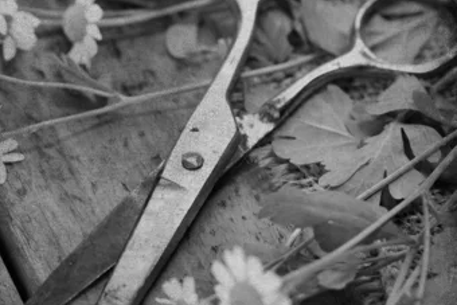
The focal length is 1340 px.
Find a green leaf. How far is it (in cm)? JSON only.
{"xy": [348, 151], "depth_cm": 33.7}
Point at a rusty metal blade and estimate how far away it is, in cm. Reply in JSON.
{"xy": [81, 265], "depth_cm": 32.1}
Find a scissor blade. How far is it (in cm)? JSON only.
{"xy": [165, 215], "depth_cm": 32.4}
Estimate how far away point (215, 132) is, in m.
0.34
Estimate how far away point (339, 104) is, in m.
0.35
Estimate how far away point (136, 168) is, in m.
0.34
